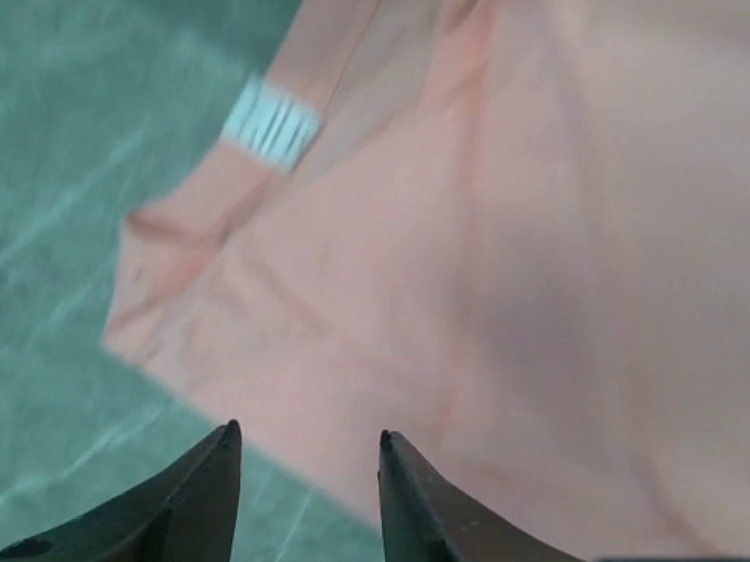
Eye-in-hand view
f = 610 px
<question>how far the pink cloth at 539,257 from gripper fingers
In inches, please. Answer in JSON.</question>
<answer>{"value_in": 5.8}</answer>
